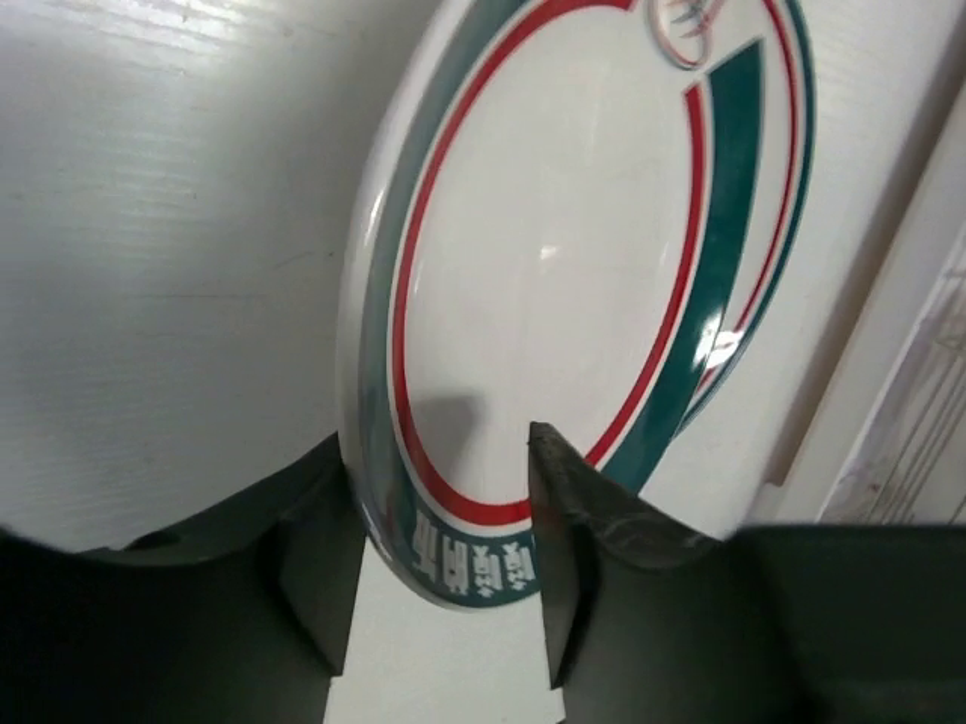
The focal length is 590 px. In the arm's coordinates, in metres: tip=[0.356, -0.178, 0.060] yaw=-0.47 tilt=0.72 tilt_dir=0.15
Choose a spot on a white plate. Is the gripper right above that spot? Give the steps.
White plate: pixel (575, 159)
Spot straight below the gripper: (366, 362)
Offset right in the picture ~ 0.066 m
Offset up in the picture ~ 0.056 m
Picture right, in the arm's axes = (cos(yaw), sin(yaw)) = (cos(-0.47), sin(-0.47)) = (0.892, -0.453)
Picture up, in the arm's axes = (-sin(yaw), cos(yaw)) = (0.453, 0.892)
Move = offset right * picture right + offset up * picture up = 0.066 * (0.892, -0.453) + 0.056 * (0.453, 0.892) = (0.084, 0.020) m
New position = tip + move = (0.356, -0.178) + (0.084, 0.020) = (0.440, -0.158) m
Length of the move = sqrt(0.084**2 + 0.020**2) = 0.086 m
Lined up (within 0.02 m)? 0.086 >= 0.02, so no
